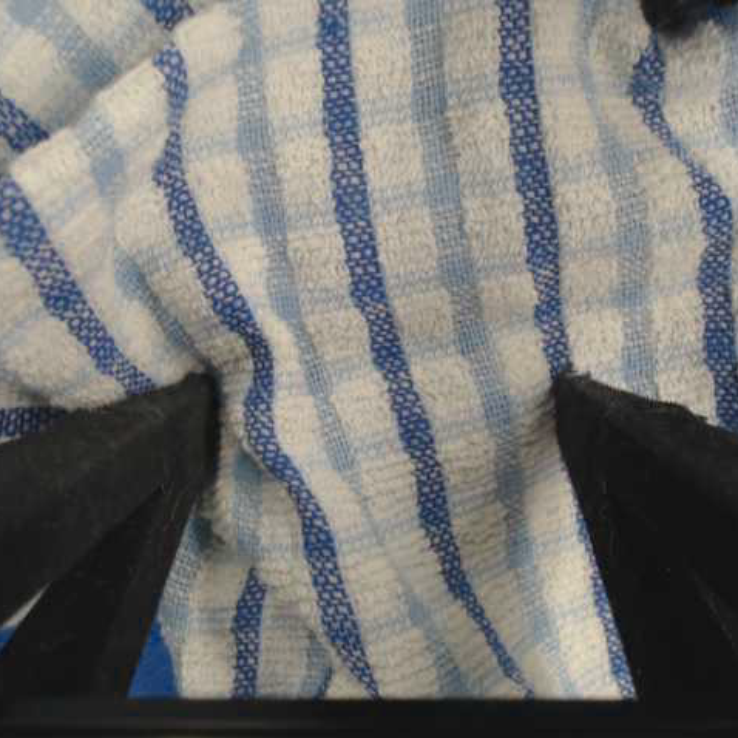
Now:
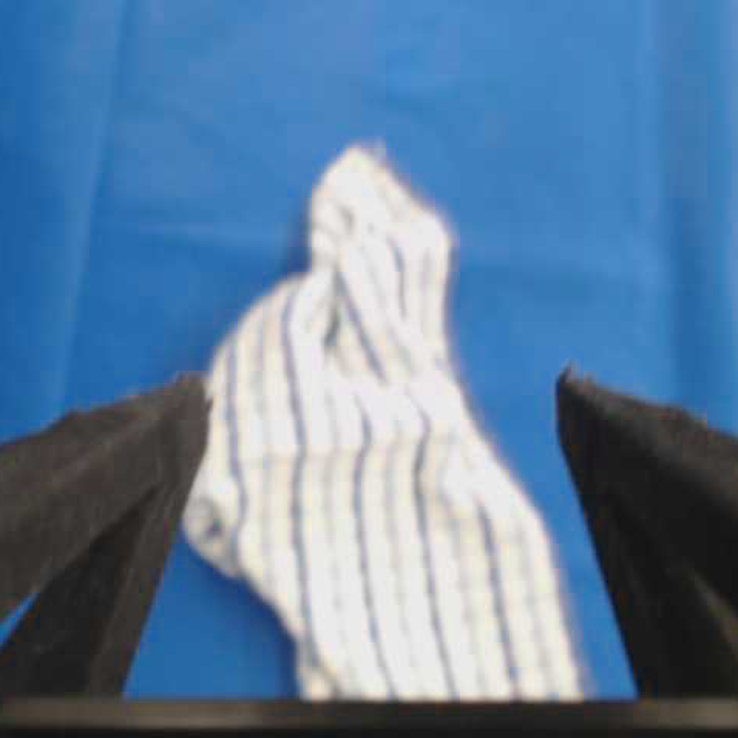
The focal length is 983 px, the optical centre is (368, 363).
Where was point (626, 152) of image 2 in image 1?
out of view
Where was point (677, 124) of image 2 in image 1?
out of view
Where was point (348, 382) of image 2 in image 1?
out of view
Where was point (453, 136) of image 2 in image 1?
out of view
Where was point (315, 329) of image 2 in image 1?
out of view
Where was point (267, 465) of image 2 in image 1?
out of view
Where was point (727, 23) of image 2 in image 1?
out of view
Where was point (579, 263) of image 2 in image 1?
out of view
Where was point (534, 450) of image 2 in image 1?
out of view
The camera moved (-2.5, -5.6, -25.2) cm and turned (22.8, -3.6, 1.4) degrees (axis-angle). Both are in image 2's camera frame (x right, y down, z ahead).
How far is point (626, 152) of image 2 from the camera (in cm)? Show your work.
In image 1: out of view, so can't triangulate
Estimated depth ≈ 49.7 cm
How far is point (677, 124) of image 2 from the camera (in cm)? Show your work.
In image 1: out of view, so can't triangulate
Estimated depth ≈ 50.3 cm
